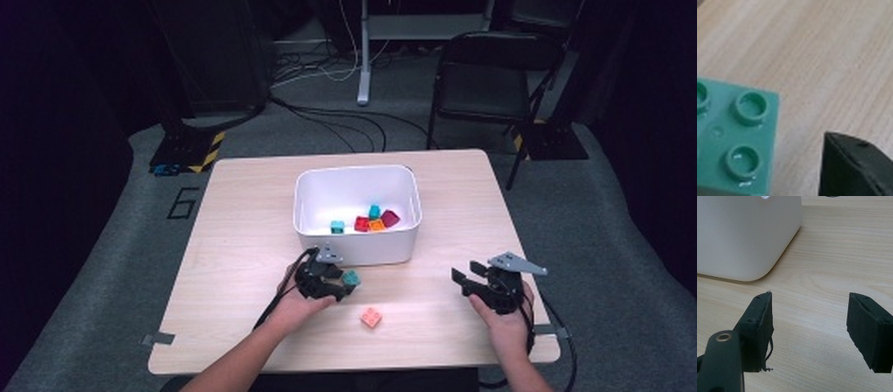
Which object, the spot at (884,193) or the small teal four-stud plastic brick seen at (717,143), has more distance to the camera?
The small teal four-stud plastic brick seen at (717,143) is the farther one.
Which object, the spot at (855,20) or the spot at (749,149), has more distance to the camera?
The spot at (855,20) is the farther one.
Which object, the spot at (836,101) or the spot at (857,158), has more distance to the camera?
The spot at (836,101) is the farther one.
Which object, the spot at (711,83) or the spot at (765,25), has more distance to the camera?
The spot at (765,25) is the farther one.
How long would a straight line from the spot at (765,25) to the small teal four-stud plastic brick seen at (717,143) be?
Somewhere around 6.1 centimeters.
